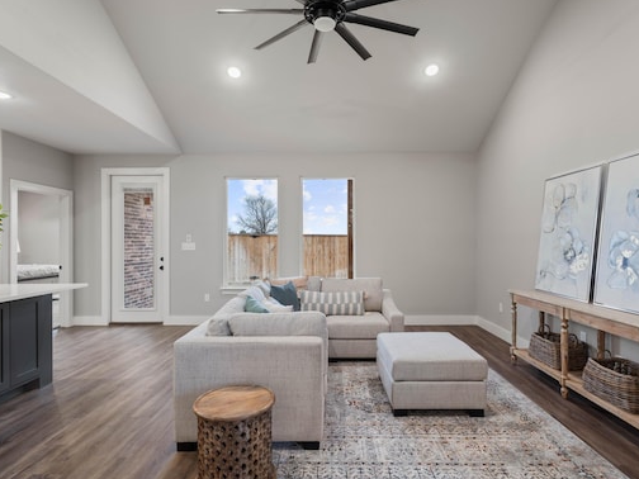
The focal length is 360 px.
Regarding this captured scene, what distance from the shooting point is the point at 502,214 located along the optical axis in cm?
467

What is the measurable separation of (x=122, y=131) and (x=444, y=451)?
188 inches

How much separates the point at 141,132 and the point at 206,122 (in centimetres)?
88

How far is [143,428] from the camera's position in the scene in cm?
252

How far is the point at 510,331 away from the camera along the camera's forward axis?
444 centimetres

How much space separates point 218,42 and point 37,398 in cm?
390

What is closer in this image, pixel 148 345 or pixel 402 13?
pixel 402 13

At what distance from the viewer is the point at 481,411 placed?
258 centimetres

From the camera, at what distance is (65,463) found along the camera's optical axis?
2124mm

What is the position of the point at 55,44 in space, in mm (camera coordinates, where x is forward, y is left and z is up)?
(3055, 2204, 1623)

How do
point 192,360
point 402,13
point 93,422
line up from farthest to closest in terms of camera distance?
point 402,13 > point 93,422 > point 192,360

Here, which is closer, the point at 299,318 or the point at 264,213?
the point at 299,318

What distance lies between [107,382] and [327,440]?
232 cm

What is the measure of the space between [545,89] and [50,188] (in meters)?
6.42

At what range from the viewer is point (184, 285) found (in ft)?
18.4

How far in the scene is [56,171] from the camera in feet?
17.3

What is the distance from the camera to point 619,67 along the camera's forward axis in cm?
282

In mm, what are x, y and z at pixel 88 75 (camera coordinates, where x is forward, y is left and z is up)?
(3506, 2221, 1576)

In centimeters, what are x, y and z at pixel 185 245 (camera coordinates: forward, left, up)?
(562, 208, -9)

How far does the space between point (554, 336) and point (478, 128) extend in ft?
10.0

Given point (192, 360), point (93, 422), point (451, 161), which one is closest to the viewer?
point (192, 360)

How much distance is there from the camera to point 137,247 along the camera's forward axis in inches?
225
